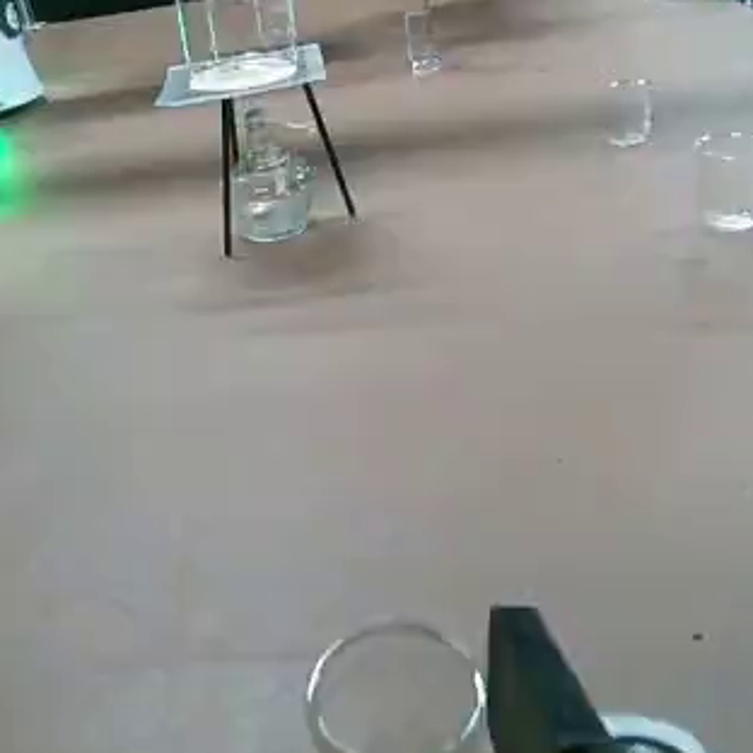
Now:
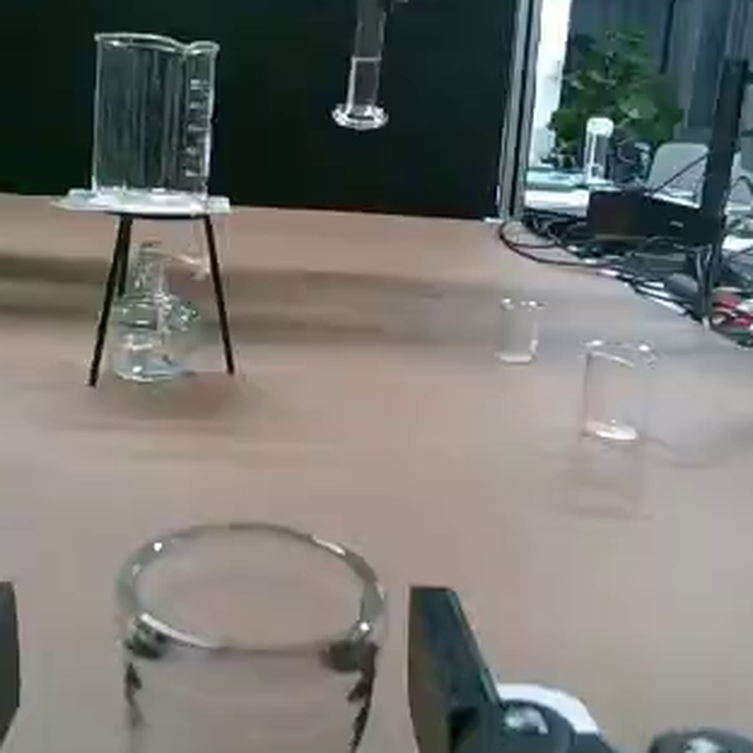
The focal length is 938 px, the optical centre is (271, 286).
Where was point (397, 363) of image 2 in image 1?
[510, 170]
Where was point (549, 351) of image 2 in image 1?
[664, 123]
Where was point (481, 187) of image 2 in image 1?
out of view
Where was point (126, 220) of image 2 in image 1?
[228, 104]
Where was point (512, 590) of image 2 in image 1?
[633, 428]
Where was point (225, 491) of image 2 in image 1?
[366, 359]
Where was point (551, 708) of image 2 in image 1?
on the gripper
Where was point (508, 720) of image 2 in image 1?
on the gripper
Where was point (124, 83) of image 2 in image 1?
out of view
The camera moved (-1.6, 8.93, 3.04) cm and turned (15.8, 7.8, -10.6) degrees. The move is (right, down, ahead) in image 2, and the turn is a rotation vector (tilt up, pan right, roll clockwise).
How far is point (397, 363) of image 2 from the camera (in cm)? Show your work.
Match in image 1: (510, 170)
Lens distortion: small
Corrected for the turn = (510, 170) rotated by (-15.8, -7.8, 10.6) degrees = (372, 463)
Parallax in y = 463 - 363 = 100 px
Pixels from centre = 463 - 286 = 177 px
Depth = (focal length × move down - pixels from centre × move ahead) / parallax = (938 × 8.93 - 177 × 3.04) / 100 = (8376.34 - 538.08) / 100 = 7838.26 / 100 = 78.4 cm
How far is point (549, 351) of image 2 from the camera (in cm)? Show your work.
Match in image 1: (664, 123)
Lens distortion: small
Corrected for the turn = (664, 123) rotated by (-15.8, -7.8, 10.6) degrees = (520, 444)
Parallax in y = 444 - 351 = 93 px
Pixels from centre = 444 - 286 = 158 px
Depth = (focal length × move down - pixels from centre × move ahead) / parallax = (938 × 8.93 - 158 × 3.04) / 93 = (8376.34 - 480.32) / 93 = 7896.02 / 93 = 84.9 cm
